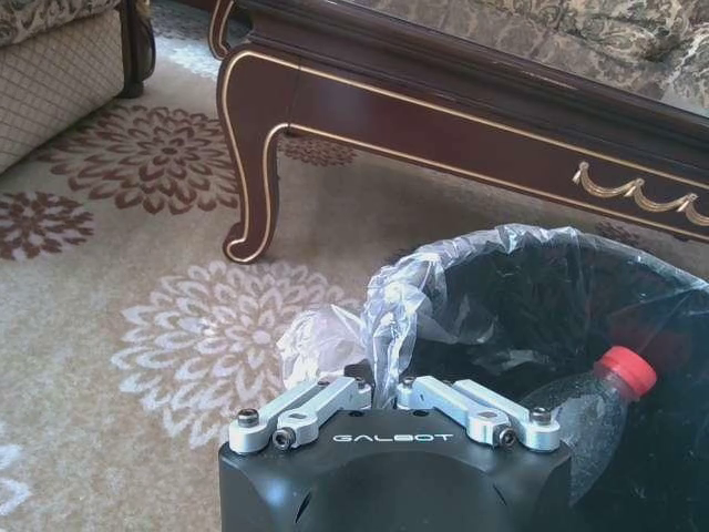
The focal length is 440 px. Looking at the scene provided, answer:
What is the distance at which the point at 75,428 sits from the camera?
1.798 feet

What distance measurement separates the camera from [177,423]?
0.587 meters

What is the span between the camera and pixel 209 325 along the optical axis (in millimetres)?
727

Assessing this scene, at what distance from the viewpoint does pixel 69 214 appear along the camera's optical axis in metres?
0.835

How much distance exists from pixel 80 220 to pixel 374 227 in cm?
63.5

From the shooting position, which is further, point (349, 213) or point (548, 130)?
point (349, 213)

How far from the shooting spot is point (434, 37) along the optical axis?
577 mm

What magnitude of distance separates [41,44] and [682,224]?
1.228 meters

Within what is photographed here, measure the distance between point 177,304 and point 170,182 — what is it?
39.2 cm

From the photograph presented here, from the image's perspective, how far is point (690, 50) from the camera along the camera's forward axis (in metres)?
1.917

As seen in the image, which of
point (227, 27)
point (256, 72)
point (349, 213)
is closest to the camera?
point (256, 72)

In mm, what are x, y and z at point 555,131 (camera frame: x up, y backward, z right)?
(221, -675, 312)

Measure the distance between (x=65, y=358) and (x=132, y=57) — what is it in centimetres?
92.6

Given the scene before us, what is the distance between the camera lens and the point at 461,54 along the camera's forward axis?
1.928 ft

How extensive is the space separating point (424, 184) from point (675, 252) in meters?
0.918

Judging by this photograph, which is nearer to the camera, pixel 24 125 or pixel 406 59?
pixel 406 59

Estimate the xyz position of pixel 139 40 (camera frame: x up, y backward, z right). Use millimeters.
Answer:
(633, -1177, -590)

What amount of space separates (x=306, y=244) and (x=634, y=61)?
6.109ft

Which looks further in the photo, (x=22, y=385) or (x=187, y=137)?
(x=187, y=137)

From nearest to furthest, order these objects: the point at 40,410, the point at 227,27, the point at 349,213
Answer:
1. the point at 40,410
2. the point at 349,213
3. the point at 227,27

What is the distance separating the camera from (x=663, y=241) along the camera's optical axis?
1.540 meters

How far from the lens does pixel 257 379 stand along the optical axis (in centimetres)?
67.2

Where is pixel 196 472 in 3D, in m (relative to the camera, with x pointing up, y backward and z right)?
(-0.252, -0.546, -0.200)
